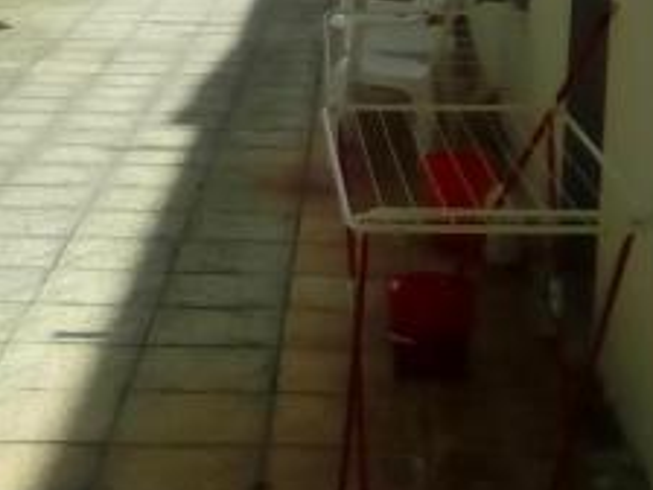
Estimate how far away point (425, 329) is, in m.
5.395
